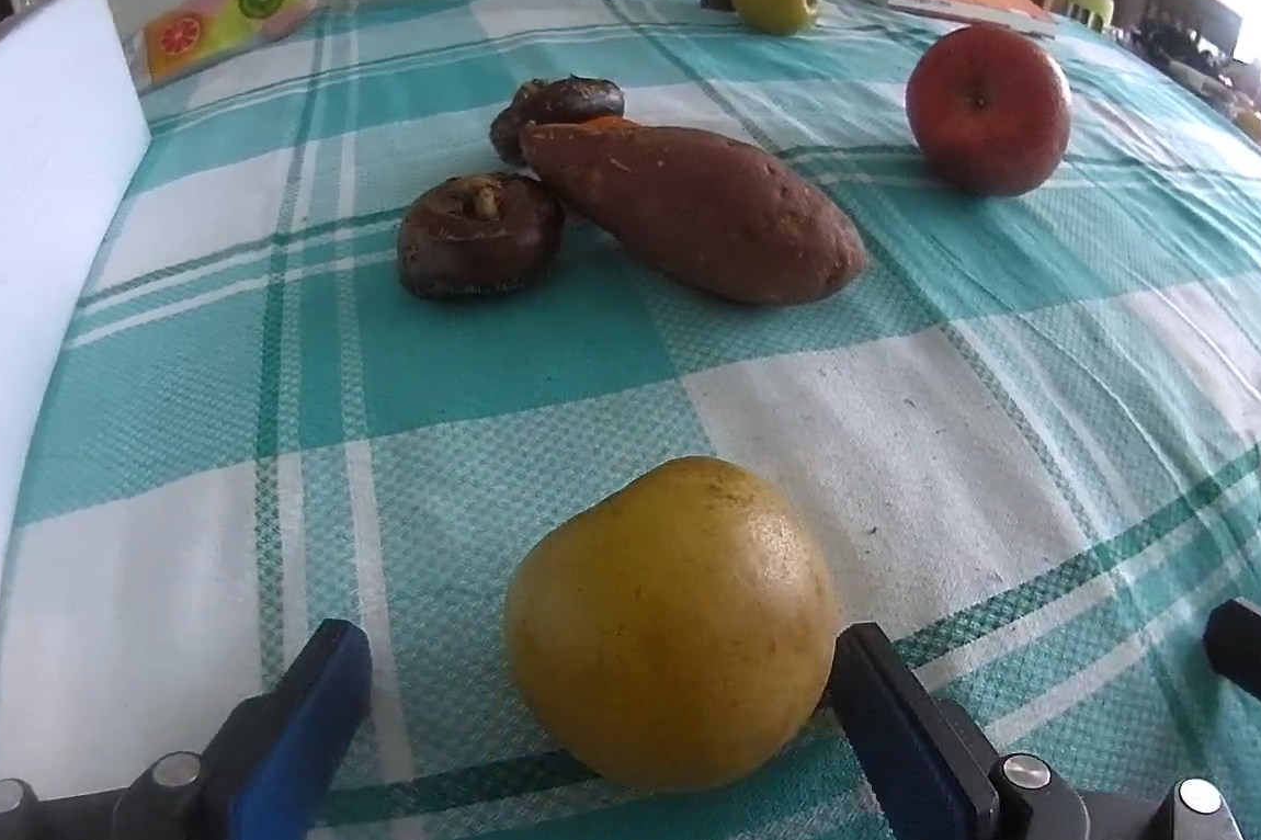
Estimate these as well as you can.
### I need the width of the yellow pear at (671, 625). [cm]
4.7

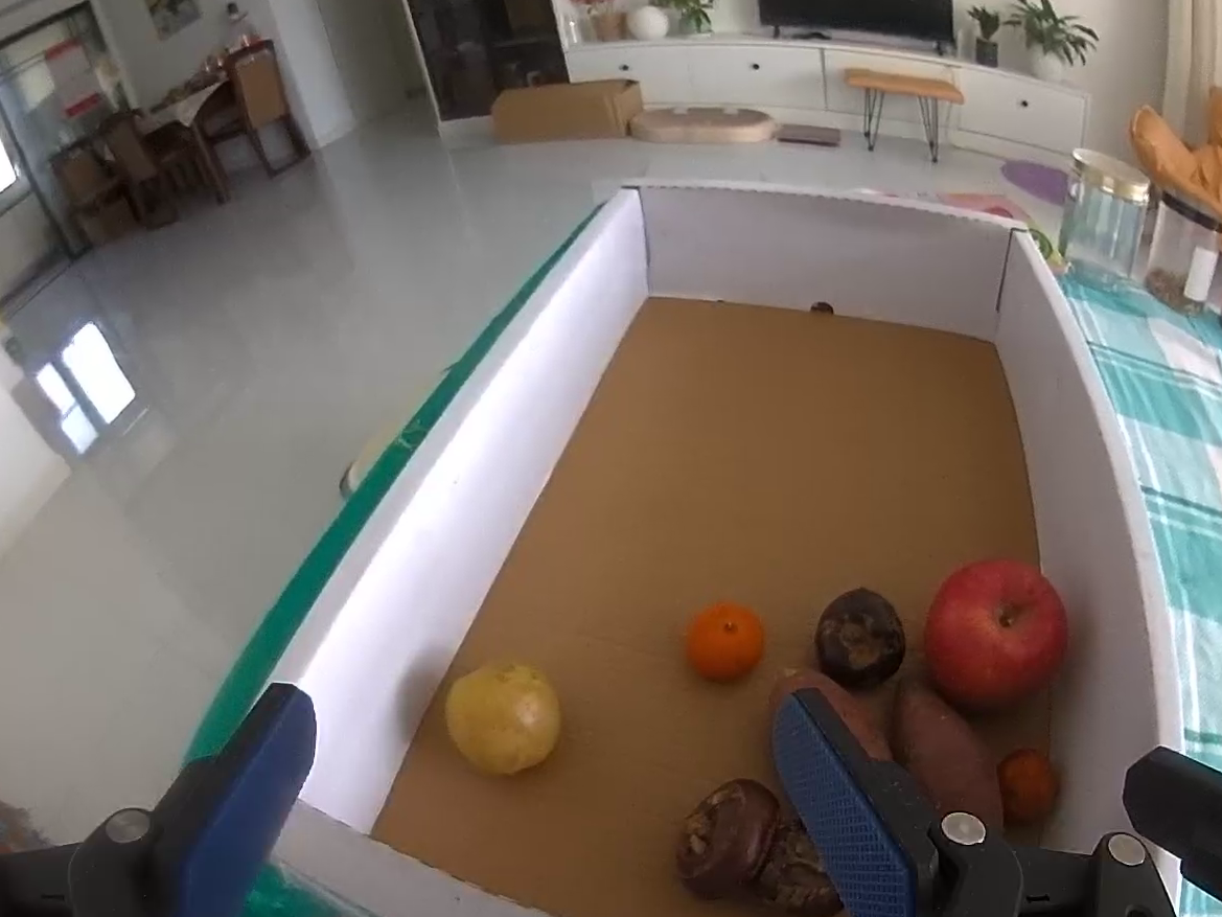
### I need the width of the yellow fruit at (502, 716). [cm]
5.0

